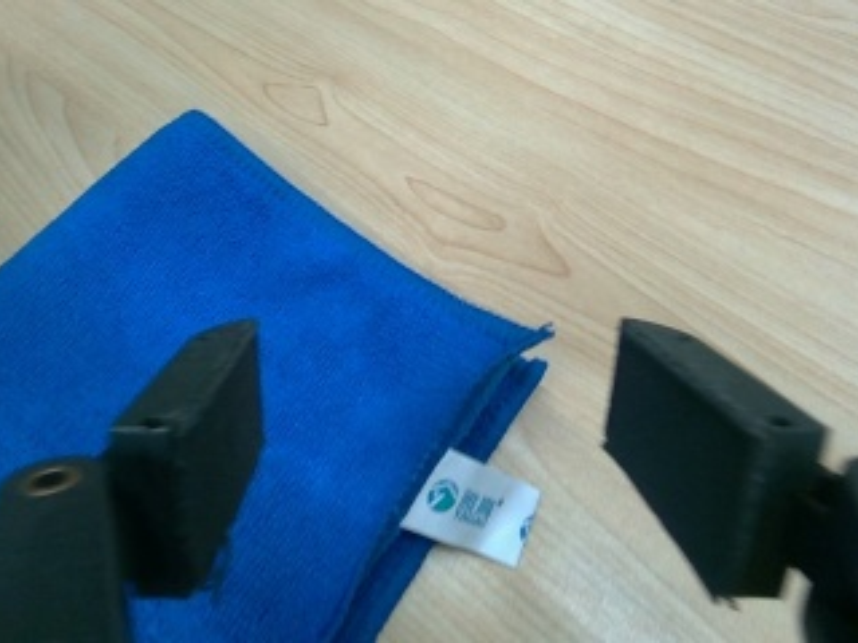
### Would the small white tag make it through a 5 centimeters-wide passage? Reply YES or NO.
YES.

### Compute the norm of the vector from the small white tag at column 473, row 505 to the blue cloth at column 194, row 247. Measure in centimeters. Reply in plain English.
Around 11.1 centimeters, point to point.

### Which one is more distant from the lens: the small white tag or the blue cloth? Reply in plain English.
The blue cloth is the more distant one.

